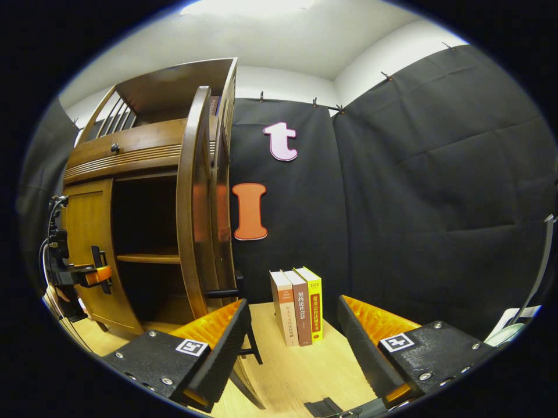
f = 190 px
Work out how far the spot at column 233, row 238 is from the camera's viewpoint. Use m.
I'd say 0.970m.

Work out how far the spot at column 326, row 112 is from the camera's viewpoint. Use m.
I'd say 1.236m.

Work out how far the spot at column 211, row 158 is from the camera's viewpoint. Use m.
I'd say 0.417m.

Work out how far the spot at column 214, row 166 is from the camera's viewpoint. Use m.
I'd say 0.424m.

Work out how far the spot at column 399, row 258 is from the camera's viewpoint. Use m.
I'd say 0.721m.

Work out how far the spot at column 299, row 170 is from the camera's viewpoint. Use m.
I'd say 1.088m.

